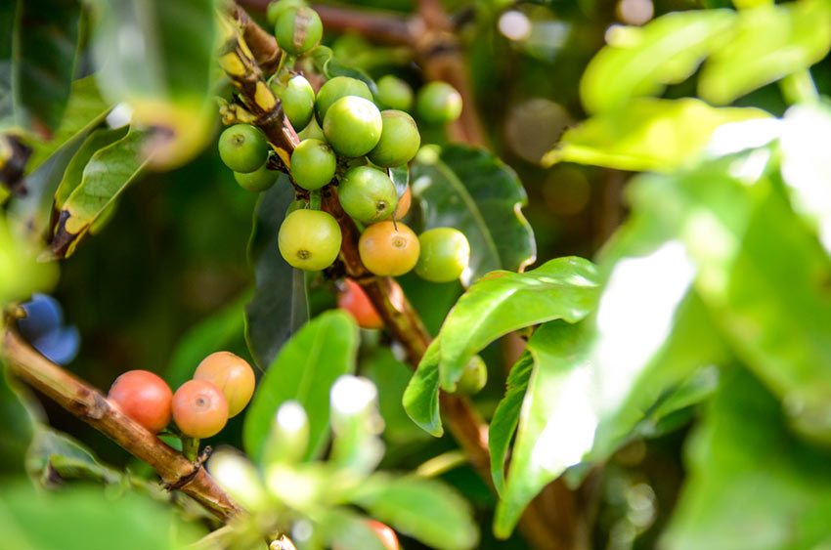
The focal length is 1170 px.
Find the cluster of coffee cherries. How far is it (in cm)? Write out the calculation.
Pixel: (191, 397)
Edge pixels: (114, 404), (253, 387)
Size in the image = sqrt((253 - 114)**2 + (404 - 387)**2) = 140 px
Physical size ~ 3.0 cm
Distance = focal length * physical size / size in the image = 1170 * 3.0 / 140 = 25.1 cm
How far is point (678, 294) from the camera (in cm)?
18.4
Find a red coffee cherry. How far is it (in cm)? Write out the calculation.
Pixel: (143, 399)
Edge pixels: (116, 378), (169, 421)
Size in the image = sqrt((169 - 116)**2 + (421 - 378)**2) = 68 px
Physical size ~ 1.4 cm
Distance = focal length * physical size / size in the image = 1170 * 1.4 / 68 = 24.1 cm
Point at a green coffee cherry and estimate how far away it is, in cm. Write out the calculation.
Pixel: (309, 239)
Edge pixels: (279, 232), (339, 248)
Size in the image = sqrt((339 - 279)**2 + (248 - 232)**2) = 62 px
Physical size ~ 1.4 cm
Distance = focal length * physical size / size in the image = 1170 * 1.4 / 62 = 26.4 cm
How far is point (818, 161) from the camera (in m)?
0.187
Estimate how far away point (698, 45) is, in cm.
20.6
